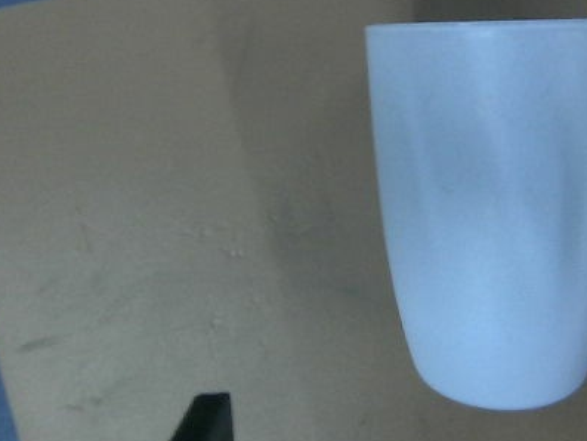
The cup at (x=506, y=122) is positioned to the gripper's right.
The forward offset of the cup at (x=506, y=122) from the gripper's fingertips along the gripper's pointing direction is 1.3 centimetres.
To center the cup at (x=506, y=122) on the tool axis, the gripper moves 1.7 centimetres right and 6.6 centimetres up.
